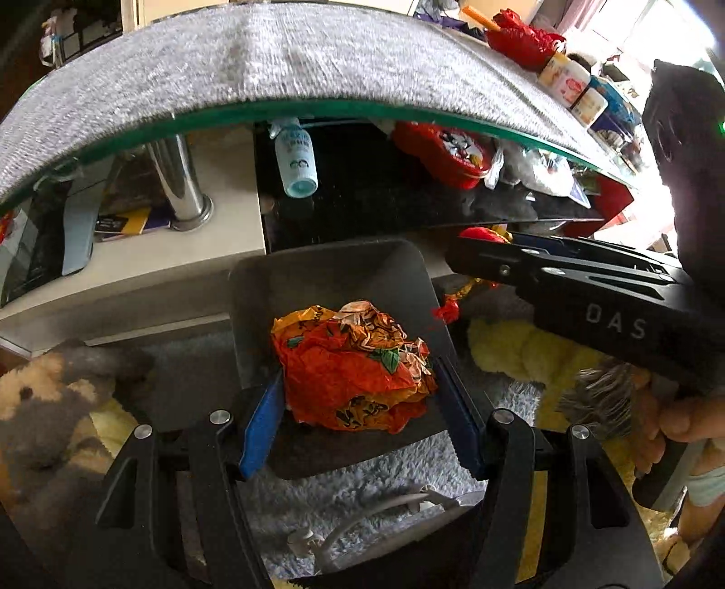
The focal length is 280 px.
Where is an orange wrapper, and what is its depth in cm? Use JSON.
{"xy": [353, 369], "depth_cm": 10.0}
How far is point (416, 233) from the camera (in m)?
0.476
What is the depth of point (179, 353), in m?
0.369
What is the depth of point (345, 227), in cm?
30.1
